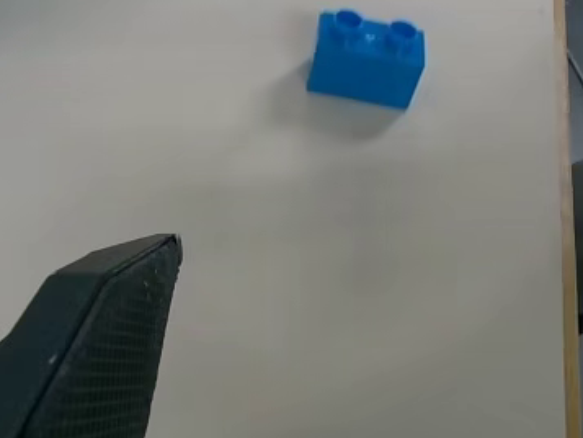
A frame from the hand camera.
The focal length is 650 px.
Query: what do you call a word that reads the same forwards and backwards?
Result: A word that reads the same in both directions is called a palindrome.
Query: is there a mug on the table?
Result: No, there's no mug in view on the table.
Query: Determine whether point (373, 219) is positioned at a distance of less than 10 centimeters from the camera. Answer yes or no.
Result: no
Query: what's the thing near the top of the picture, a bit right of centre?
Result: It's a blue toy building brick with studs on top.
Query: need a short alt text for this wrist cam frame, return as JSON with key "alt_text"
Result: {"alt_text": "A blue toy brick on a pale tabletop, with a dark gripper finger at the lower left."}
